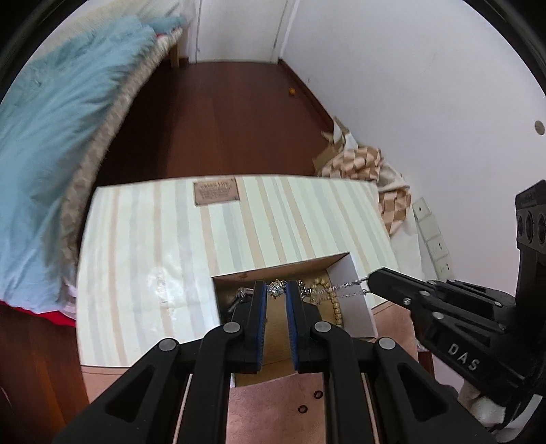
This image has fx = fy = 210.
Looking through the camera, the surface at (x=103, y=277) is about 9.1 inches away.
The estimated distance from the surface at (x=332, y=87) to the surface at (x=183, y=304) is 56.6 inches.
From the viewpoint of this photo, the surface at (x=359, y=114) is 37.7 inches away.
